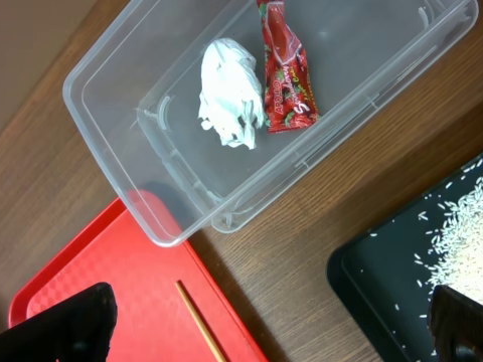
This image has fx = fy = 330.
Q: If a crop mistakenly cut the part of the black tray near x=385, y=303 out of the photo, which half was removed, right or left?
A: right
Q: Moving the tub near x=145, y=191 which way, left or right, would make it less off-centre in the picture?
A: right
